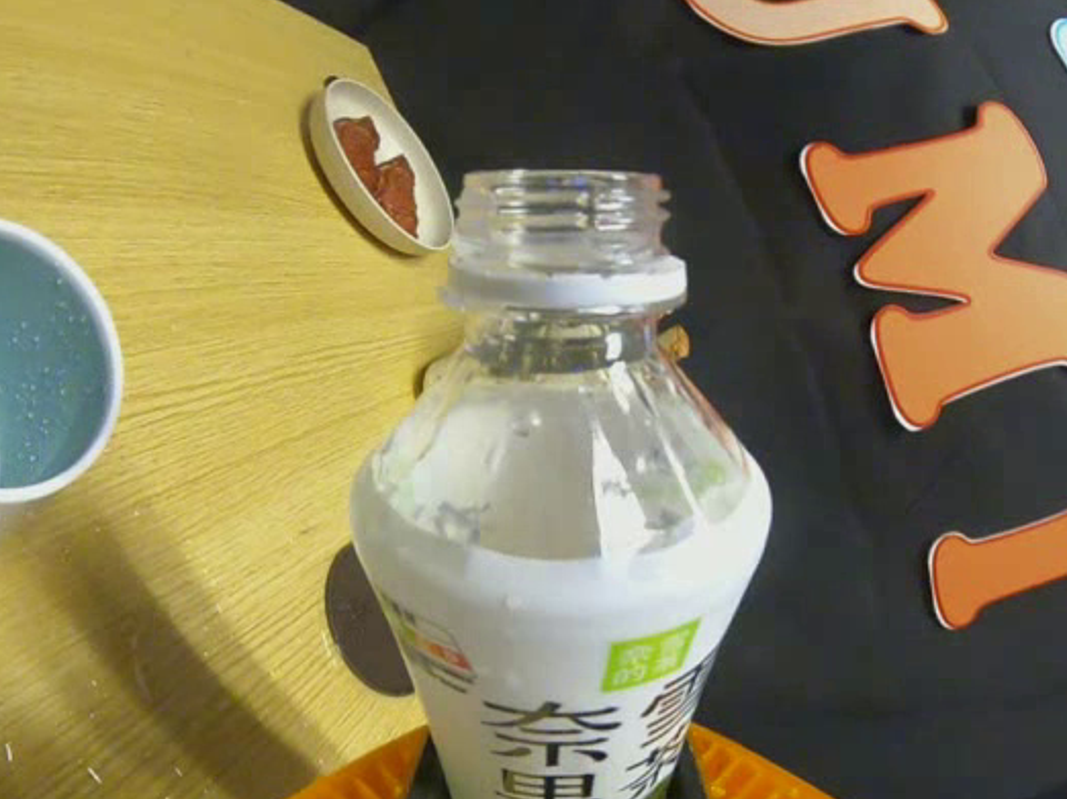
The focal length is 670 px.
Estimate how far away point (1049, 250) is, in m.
0.572
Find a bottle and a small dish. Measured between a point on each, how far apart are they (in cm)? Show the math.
Bottle: at (559, 511), depth ≈ 7.7 cm
Small dish: at (424, 242), depth ≈ 62.5 cm
Gap in the image plane ≈ 29.1 cm
Depth gap = 62.5 - 7.7 = 54.8 cm
Distance = sqrt(gap in the image plane^2 + depth gap^2) = sqrt(29.1^2 + 54.8^2) = 62.0 cm
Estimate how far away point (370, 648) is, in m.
0.353
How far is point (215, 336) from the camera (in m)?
0.338
